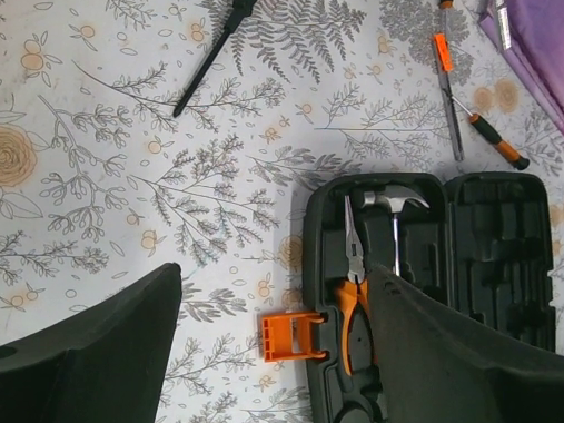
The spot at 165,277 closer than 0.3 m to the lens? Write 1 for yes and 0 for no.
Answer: 1
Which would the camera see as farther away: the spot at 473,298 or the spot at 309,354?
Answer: The spot at 473,298
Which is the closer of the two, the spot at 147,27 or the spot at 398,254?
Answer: The spot at 147,27
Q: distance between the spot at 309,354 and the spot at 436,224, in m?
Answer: 0.168 m
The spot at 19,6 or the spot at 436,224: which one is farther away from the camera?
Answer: The spot at 436,224
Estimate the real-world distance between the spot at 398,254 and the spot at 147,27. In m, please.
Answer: 0.274 m
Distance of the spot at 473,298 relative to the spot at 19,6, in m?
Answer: 0.445 m
